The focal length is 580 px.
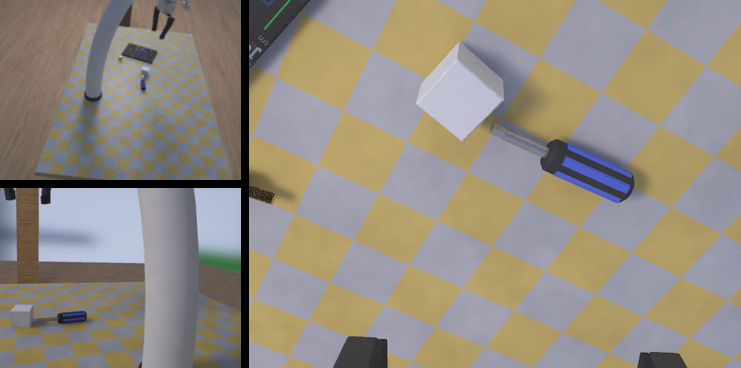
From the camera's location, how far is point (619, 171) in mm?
413

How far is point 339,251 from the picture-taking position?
46.6cm

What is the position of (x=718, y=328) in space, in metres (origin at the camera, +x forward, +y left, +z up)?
(0.511, -0.195, -0.126)

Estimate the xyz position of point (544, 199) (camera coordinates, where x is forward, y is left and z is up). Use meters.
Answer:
(0.444, -0.038, -0.012)

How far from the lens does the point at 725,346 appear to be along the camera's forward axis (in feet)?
1.716

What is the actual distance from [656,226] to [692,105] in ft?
0.336

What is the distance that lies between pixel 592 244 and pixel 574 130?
0.103 m

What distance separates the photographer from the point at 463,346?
1.708ft

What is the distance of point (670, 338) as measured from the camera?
51.7cm

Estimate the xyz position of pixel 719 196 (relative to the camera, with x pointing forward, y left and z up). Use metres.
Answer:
(0.444, -0.171, -0.009)

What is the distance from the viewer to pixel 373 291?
48.7cm

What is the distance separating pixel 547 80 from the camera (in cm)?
39.6

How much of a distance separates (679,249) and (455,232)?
0.180 metres

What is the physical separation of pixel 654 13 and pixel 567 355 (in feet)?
1.018

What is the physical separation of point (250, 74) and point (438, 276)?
0.215 meters

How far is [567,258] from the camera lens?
47.2 centimetres

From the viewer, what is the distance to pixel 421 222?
453 millimetres

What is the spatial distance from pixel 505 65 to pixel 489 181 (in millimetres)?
91
